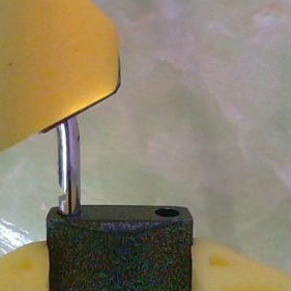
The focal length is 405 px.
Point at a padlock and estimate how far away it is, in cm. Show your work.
Pixel: (120, 276)
Edges: (46, 232), (191, 232)
Apparent size = 191 - 46 = 145 px
Physical size: about 2.9 cm
Distance = focal length * physical size / apparent size = 405 * 2.9 / 145 = 8.1 cm
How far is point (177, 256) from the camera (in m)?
0.080
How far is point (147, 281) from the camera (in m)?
0.078
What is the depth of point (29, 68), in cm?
6.5
